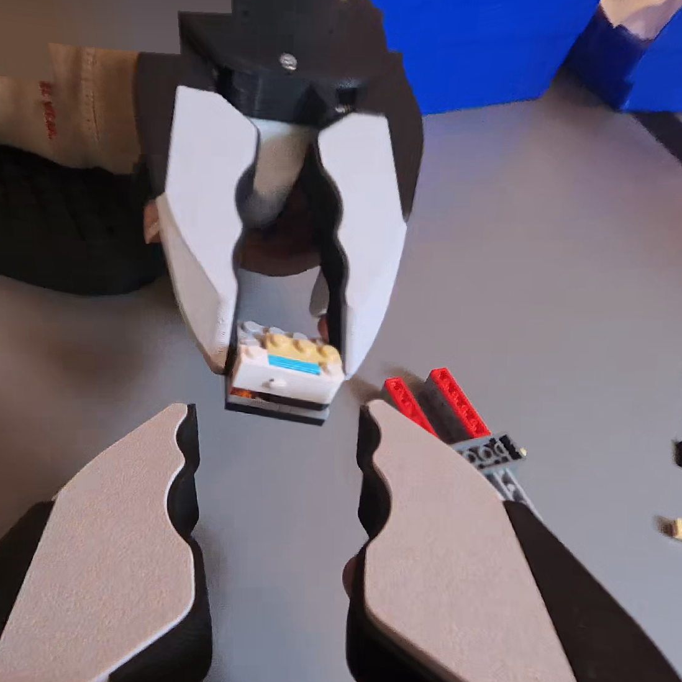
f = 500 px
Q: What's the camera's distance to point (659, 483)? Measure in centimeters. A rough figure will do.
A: 24
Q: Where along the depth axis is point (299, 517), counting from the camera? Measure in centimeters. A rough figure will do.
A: 19
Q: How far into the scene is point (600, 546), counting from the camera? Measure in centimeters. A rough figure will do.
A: 21
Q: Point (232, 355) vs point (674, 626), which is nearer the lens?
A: point (232, 355)
